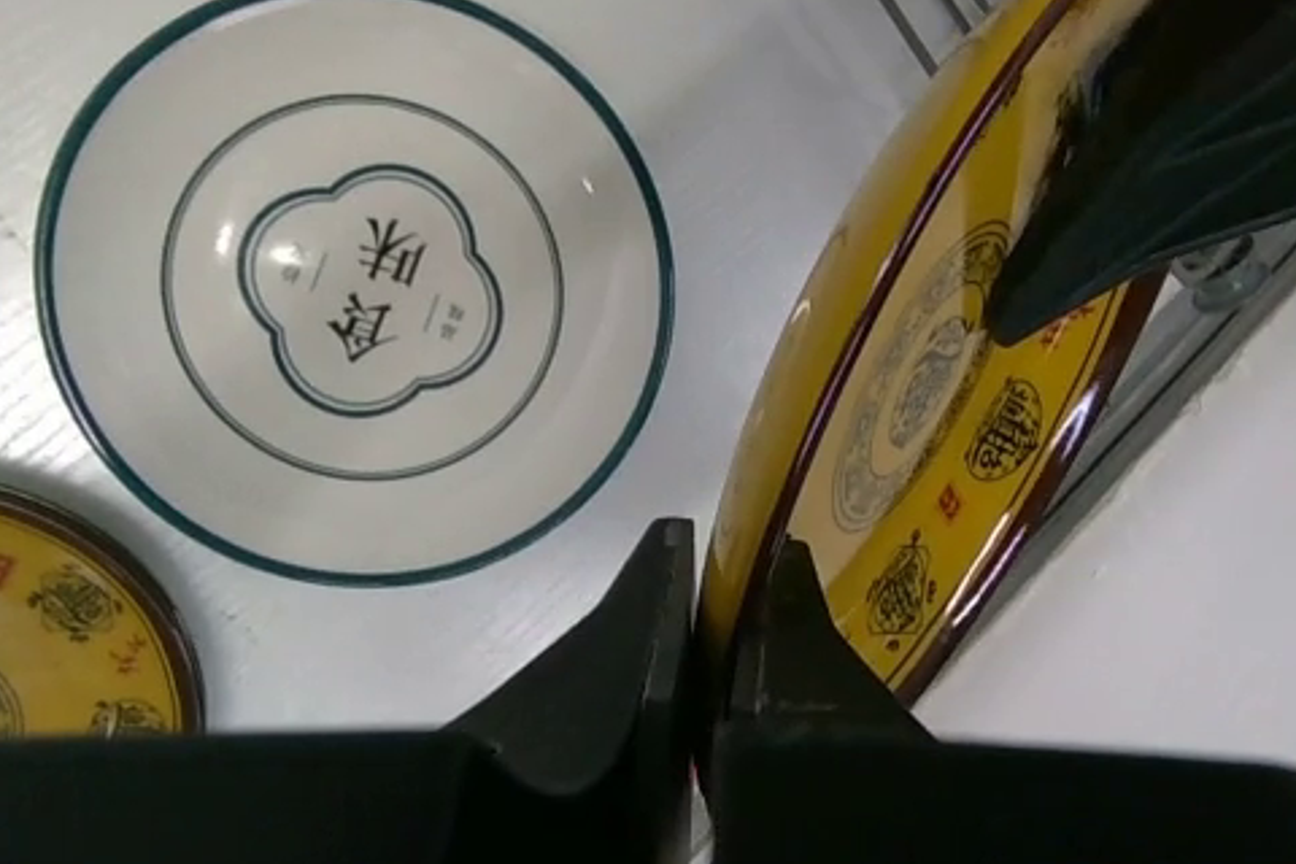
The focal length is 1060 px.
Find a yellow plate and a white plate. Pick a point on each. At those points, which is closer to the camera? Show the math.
Yellow plate: pixel (911, 444), depth ≈ 20.0 cm
White plate: pixel (360, 274), depth ≈ 32.4 cm
Compare the depths: 20.0 < 32.4
Closer to the camera: yellow plate
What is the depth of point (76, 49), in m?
0.291
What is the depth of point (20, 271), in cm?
29.2
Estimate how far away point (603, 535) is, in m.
0.378
